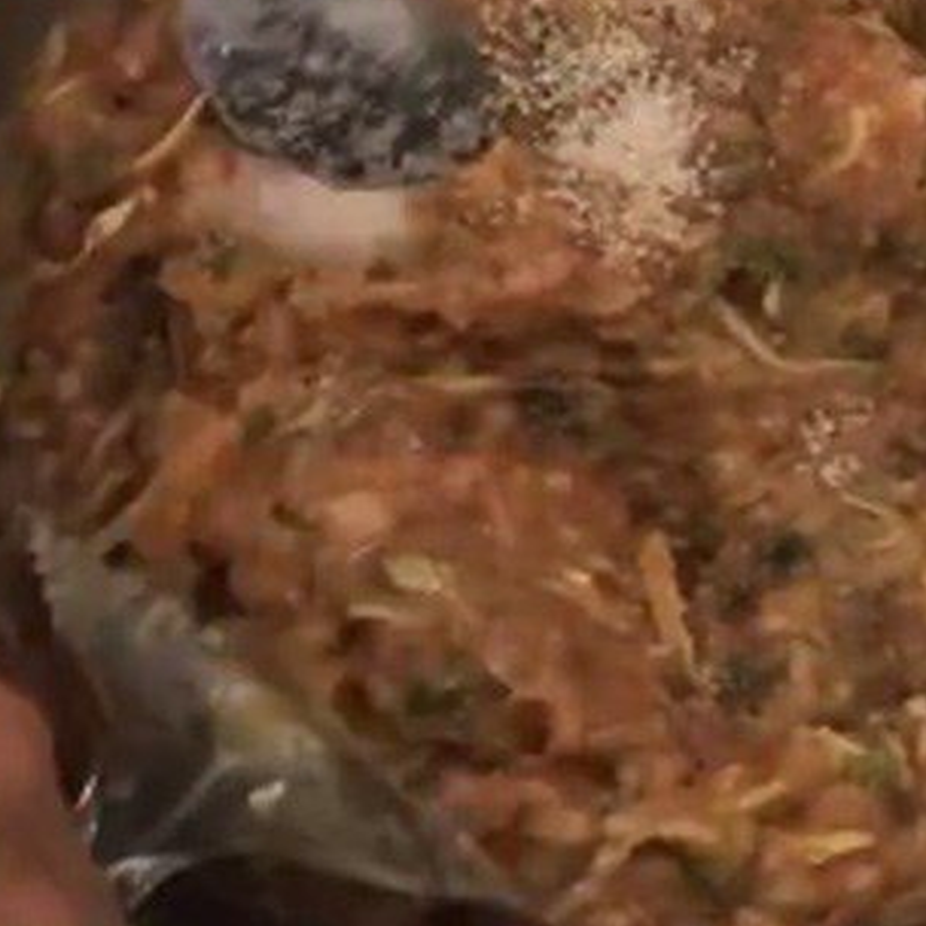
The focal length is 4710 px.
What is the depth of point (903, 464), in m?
0.788
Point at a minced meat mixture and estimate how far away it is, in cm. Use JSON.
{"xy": [668, 400], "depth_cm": 79.5}
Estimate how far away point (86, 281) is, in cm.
80.5
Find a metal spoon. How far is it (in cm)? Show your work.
Location: (226, 756)
Edges: (31, 549), (519, 909)
Apparent size = √((519 - 31)² + (909 - 549)²) = 606 px
Actual size ≈ 9.6 cm
Distance = focal length × actual size / apparent size = 4710 × 9.6 / 606 = 74.6 cm
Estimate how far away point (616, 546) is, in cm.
78.0
